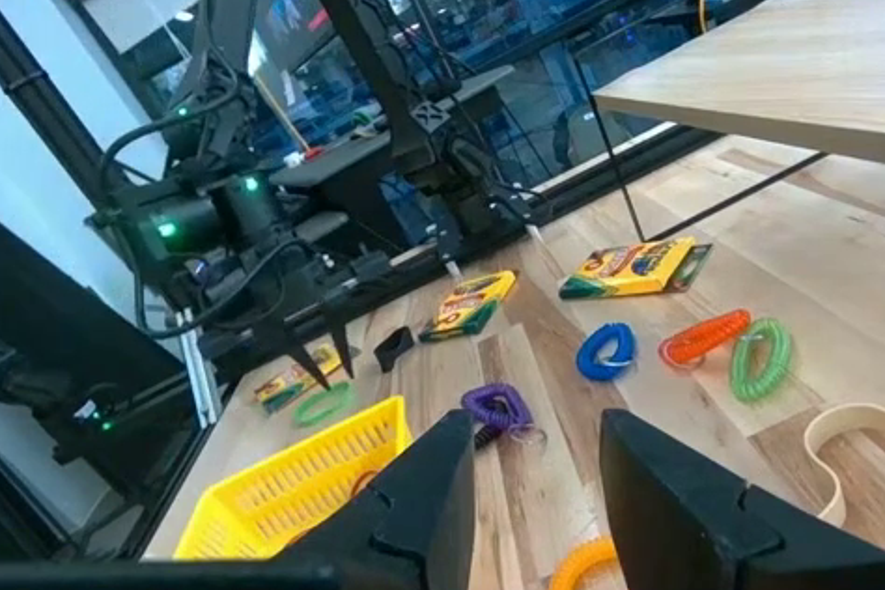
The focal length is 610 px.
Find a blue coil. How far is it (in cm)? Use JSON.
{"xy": [600, 370], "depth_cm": 40.6}
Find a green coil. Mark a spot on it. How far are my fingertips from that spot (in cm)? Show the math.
Where the fingertips would meet: at (555, 432), depth ≈ 10.9 cm
Green coil: at (753, 389), depth ≈ 32.7 cm
Forward = object depth - fingertip depth = 32.7 - 10.9 = 21.8 cm
Right of the fingertips ≈ 12.9 cm
Down from the fingertips ≈ 1.4 cm
Total distance = √(forward² + right² + down²) = √(21.8² + 12.9² + 1.4²) = 25.4 cm
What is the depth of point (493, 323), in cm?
56.1
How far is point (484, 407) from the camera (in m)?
0.420
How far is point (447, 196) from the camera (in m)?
0.722
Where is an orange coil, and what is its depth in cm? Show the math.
Pixel: (712, 333)
Opposite edges: (663, 358), (750, 314)
Size in pixels = √((750 - 663)² + (358 - 314)²) = 97 px
Physical size ≈ 5.9 cm
Depth = focal length × physical size / size in pixels = 610 × 5.9 / 97 = 37.1 cm
